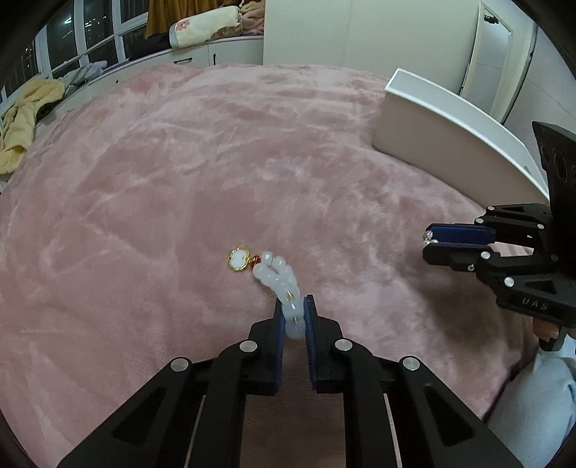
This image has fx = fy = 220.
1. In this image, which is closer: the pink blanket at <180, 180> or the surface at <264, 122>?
pink blanket at <180, 180>
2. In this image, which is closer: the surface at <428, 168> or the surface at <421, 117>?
surface at <421, 117>
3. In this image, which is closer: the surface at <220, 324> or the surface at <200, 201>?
surface at <220, 324>
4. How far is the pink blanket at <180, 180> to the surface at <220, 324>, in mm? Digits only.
142
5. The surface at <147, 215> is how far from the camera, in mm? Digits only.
163
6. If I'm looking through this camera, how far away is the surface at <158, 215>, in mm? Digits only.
166
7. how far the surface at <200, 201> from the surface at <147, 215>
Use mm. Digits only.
51
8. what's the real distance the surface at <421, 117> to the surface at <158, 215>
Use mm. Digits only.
295
